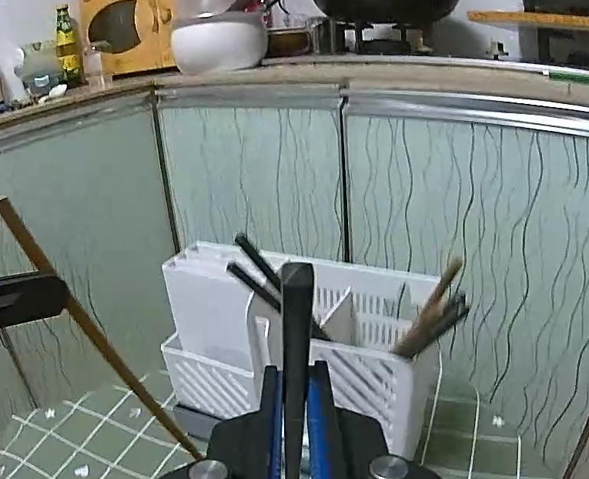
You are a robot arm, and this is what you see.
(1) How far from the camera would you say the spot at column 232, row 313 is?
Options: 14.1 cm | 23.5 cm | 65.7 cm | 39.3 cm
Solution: 39.3 cm
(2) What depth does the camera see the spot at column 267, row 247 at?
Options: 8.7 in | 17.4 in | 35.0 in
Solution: 35.0 in
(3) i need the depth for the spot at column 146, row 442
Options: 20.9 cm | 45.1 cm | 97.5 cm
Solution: 45.1 cm
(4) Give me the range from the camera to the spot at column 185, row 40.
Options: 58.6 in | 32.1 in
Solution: 32.1 in
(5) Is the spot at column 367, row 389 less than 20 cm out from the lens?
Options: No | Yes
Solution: No
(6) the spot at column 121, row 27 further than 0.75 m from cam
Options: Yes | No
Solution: Yes
